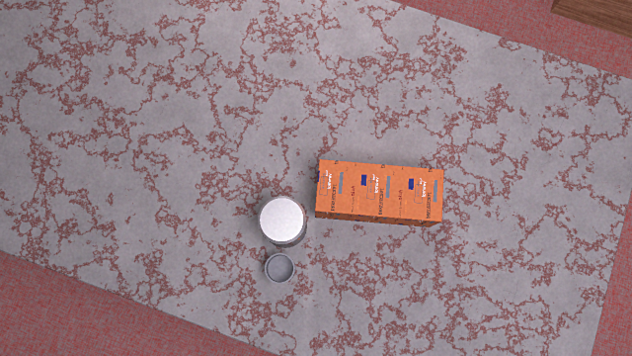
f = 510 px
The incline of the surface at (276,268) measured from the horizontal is 0 degrees.
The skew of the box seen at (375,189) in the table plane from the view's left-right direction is 5 degrees.
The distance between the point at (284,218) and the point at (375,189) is 15 centimeters.
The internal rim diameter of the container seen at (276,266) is 4 centimeters.
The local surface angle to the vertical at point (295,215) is 90 degrees.
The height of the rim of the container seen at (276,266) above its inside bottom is 3 centimeters.
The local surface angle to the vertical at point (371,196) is 90 degrees.
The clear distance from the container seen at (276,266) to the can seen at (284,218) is 1 centimeter.
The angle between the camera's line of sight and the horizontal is 79 degrees.
